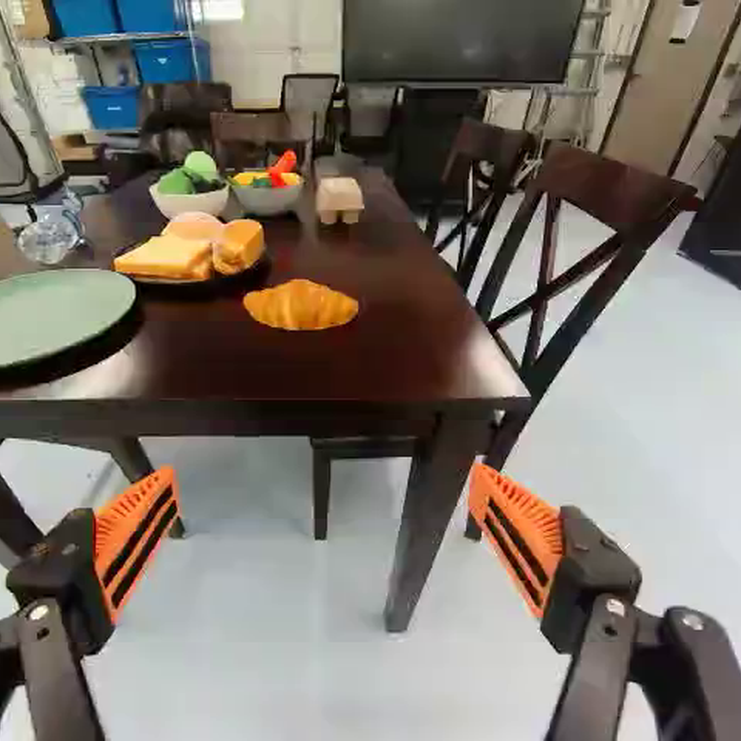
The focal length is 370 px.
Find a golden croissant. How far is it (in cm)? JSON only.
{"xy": [301, 306], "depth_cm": 43.8}
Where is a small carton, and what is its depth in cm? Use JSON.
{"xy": [340, 199], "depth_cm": 75.3}
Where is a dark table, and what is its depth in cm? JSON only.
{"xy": [324, 372], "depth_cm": 38.9}
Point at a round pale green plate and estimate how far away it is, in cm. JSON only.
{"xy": [23, 323], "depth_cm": 46.0}
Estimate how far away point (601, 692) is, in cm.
8.4
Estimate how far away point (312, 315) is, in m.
0.444
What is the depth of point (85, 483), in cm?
111.0
